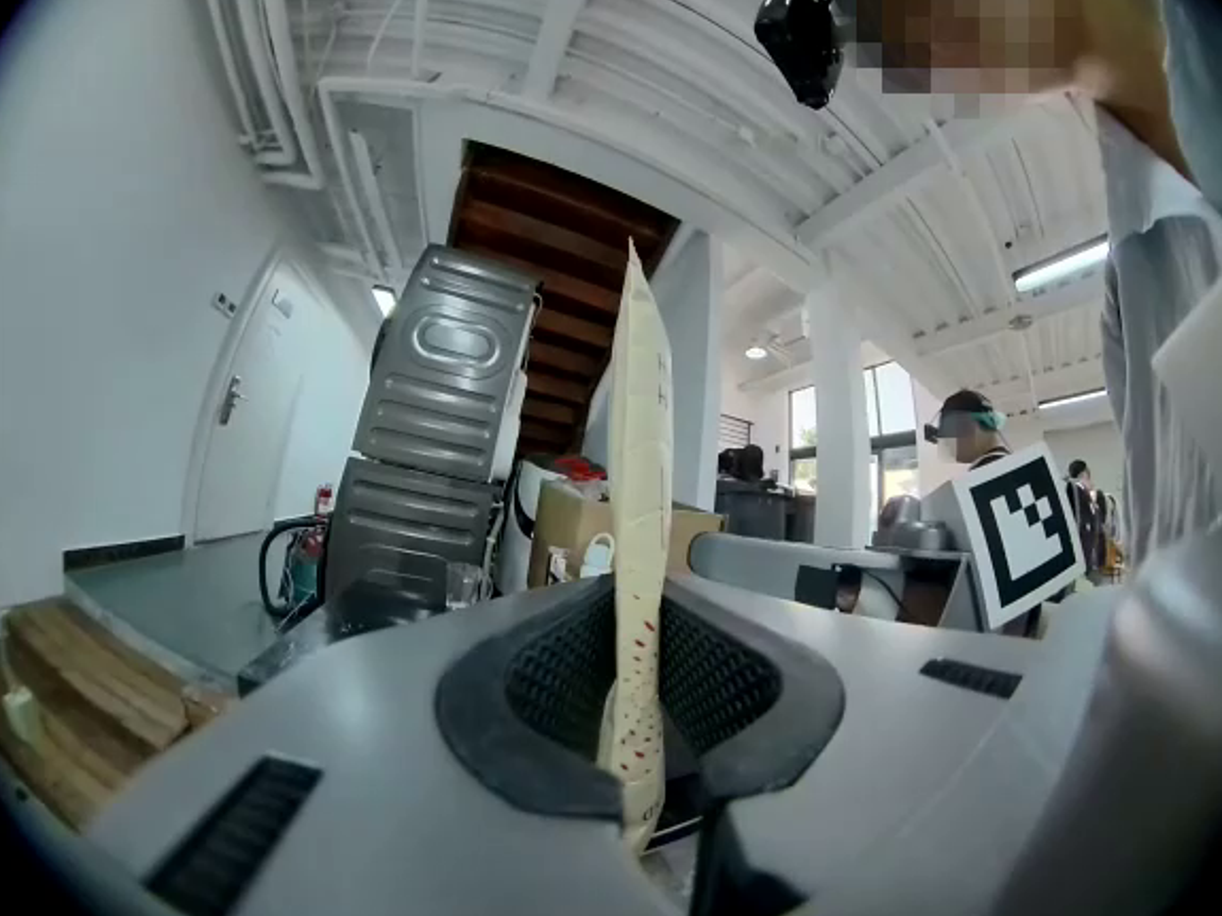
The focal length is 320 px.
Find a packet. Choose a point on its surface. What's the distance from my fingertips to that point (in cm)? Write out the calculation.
Where the fingertips would meet: at (648, 566), depth ~ 11.0 cm
Packet: at (640, 523), depth ~ 8.8 cm
Ahead = object depth - fingertip depth = 8.8 - 11.0 = -2.2 cm
Right of the fingertips ~ -0.4 cm
Down from the fingertips ~ -2.4 cm
Straight-line distance = sqrt(ahead**2 + right**2 + down**2) = sqrt((-2.2)**2 + (-0.4)**2 + (-2.4)**2) = 3.3 cm
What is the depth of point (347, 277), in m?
2.336
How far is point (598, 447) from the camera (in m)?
2.686
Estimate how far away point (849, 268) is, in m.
1.957
